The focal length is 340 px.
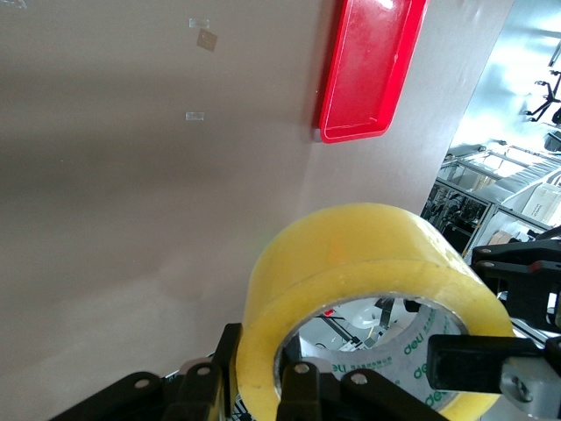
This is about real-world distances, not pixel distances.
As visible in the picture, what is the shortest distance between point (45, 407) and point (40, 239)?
0.368 meters

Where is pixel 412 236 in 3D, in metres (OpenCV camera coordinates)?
(0.047, 0.008, 0.124)

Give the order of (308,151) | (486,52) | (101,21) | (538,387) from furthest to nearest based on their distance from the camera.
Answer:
(486,52)
(308,151)
(101,21)
(538,387)

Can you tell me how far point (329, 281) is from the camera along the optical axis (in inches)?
4.40

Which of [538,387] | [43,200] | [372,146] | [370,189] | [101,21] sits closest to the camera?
[538,387]

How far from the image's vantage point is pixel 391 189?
1.156 m

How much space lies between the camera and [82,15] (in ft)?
1.286

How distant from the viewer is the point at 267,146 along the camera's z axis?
0.683m

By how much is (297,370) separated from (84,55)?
45.8cm

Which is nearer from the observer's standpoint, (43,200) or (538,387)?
(538,387)

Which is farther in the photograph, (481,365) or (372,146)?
(372,146)

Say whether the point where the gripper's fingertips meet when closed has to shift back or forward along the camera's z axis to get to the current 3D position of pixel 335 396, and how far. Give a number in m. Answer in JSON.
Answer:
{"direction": "back", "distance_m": 0.055}

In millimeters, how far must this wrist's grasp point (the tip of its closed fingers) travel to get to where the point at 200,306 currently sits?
663

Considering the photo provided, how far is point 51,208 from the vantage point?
46.9cm

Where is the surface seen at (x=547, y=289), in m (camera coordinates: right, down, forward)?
(0.163, 0.047, 0.208)

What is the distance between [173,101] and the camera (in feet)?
1.678

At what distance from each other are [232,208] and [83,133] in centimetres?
31.4

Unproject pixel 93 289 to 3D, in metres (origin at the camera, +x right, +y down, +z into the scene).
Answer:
(-0.324, 0.129, 0.575)

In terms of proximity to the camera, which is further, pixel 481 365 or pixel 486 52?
pixel 486 52

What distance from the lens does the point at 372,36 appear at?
72.8cm

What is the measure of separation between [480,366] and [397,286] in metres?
0.050

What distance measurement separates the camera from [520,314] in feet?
0.710

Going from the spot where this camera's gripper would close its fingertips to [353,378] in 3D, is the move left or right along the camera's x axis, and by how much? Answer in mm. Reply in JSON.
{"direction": "right", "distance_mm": 33}

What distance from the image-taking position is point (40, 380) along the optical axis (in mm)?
593

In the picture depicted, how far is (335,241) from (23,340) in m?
0.627

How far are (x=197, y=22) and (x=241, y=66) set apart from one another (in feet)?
0.325

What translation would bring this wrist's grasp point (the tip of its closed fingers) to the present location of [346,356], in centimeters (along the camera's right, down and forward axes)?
(4.6, 1.7, 2.4)
